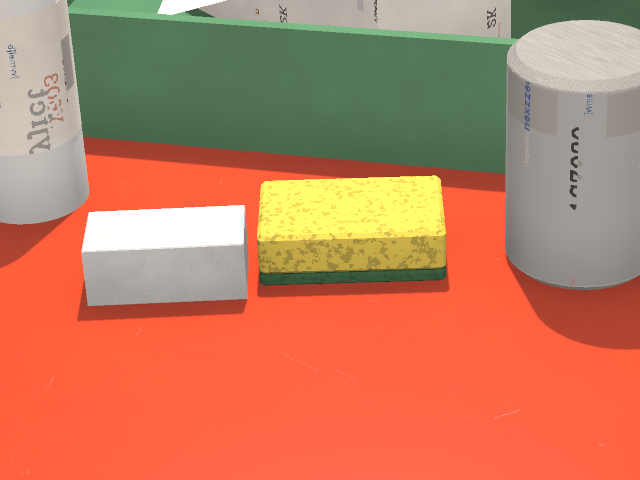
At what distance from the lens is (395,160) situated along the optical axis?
99.5 centimetres

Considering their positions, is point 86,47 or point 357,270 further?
point 86,47

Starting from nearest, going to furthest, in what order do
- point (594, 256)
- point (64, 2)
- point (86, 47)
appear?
point (594, 256)
point (64, 2)
point (86, 47)

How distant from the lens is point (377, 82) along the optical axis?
974 millimetres

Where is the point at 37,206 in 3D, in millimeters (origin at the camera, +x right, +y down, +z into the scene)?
(-145, -17, 951)

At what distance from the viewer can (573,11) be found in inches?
45.44

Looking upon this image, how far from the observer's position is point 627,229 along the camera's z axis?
2.826ft

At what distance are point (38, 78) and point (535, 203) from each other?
25.5 centimetres

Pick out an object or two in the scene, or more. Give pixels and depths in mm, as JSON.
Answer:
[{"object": "can", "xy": [574, 154], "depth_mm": 838}, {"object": "block", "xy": [166, 255], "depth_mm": 870}]

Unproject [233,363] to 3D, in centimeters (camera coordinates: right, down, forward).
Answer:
(-3.9, 5.6, 83.7)

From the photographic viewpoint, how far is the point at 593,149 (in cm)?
83.6

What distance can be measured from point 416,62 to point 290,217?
0.123 m

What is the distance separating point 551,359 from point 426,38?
206 mm

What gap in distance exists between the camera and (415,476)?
2.493 ft

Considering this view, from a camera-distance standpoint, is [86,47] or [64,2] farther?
[86,47]

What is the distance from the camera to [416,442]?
0.780 metres

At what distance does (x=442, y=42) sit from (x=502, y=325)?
0.173m

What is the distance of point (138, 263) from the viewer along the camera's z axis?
872mm
